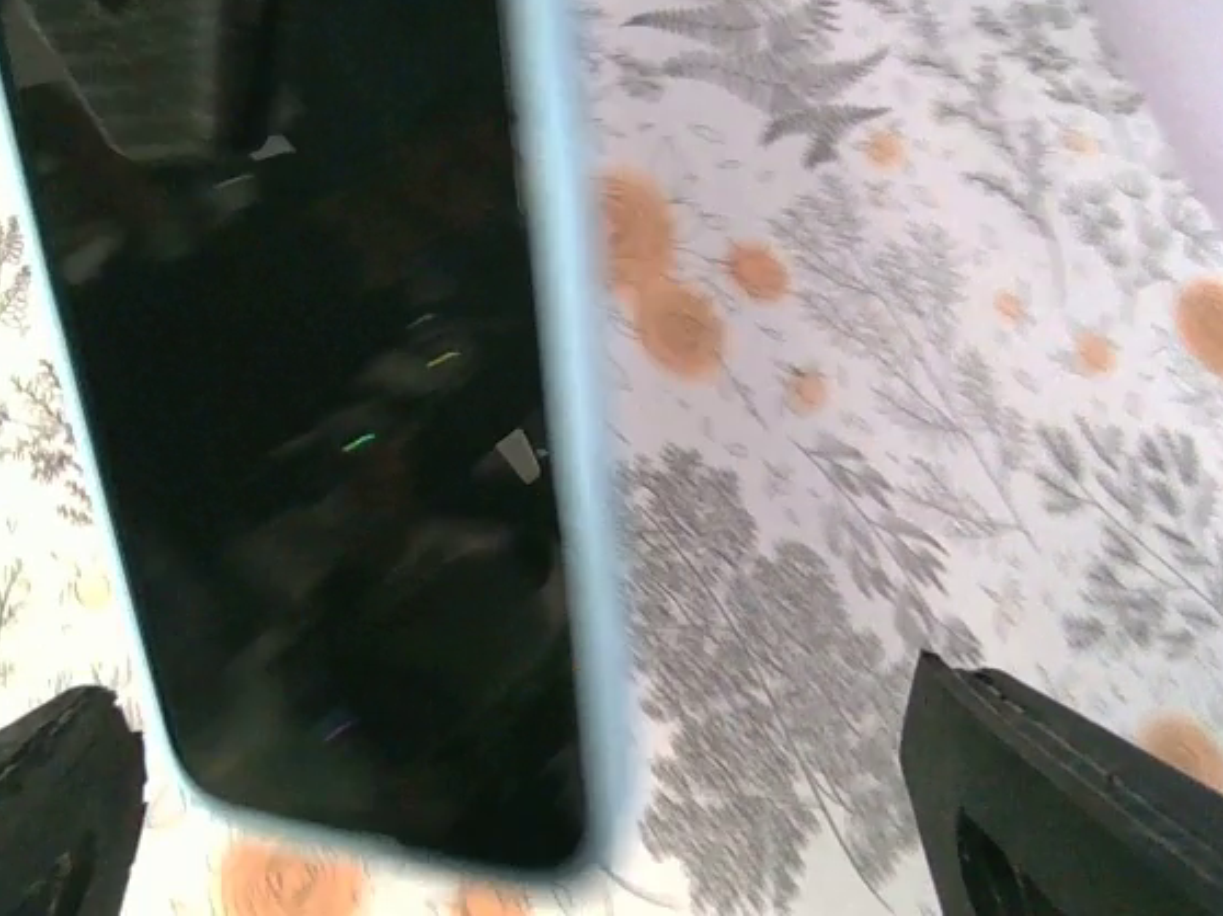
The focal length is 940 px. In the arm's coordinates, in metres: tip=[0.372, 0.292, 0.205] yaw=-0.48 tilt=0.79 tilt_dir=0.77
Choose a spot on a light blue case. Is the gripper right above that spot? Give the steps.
Light blue case: at (573, 305)
Where the gripper would land: (490, 724)
Error right in the image ≈ 0.000 m
Error up in the image ≈ 0.043 m
Image right, in the arm's axes = (cos(yaw), sin(yaw)) = (cos(-0.48), sin(-0.48)) = (0.887, -0.462)
Image up, in the arm's axes = (-sin(yaw), cos(yaw)) = (0.462, 0.887)
Move = error right × image right + error up × image up = 0.000 × (0.887, -0.462) + 0.043 × (0.462, 0.887) = (0.020, 0.038) m
Goal = tip + move = (0.372, 0.292) + (0.020, 0.038) = (0.392, 0.330) m
Length of the move = √(0.020² + 0.038²) = 0.043 m
Lined up (within 0.02 m)? 0.043 ≥ 0.02, so no
